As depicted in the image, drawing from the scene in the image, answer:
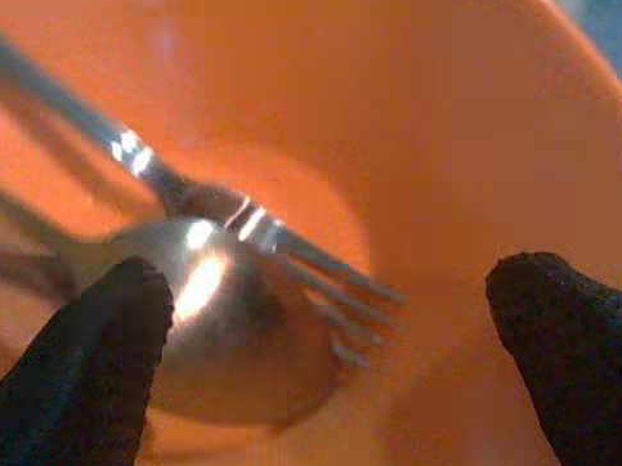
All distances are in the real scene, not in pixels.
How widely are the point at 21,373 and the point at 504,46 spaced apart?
10.7 cm

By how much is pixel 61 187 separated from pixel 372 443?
0.328 ft

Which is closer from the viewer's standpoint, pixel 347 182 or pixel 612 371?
pixel 612 371

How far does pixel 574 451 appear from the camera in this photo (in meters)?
0.078

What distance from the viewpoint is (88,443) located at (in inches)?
2.58

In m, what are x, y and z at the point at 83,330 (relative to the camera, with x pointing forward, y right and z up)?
(0.072, -0.032, -0.014)

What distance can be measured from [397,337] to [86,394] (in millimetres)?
75

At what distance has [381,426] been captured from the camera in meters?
0.113

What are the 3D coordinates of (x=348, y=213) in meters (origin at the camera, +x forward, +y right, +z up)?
(0.142, 0.010, 0.005)

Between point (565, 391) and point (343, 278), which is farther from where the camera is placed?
point (343, 278)

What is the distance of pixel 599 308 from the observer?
0.073 m

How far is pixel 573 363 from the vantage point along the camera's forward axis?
3.11 inches

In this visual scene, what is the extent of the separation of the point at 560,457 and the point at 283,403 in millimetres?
58

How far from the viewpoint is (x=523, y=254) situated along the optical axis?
3.72 inches

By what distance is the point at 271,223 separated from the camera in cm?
13.2

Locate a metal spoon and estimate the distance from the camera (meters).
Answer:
(218, 353), 0.112 meters

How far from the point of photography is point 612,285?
0.098 m

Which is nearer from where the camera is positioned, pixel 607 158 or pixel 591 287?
pixel 591 287
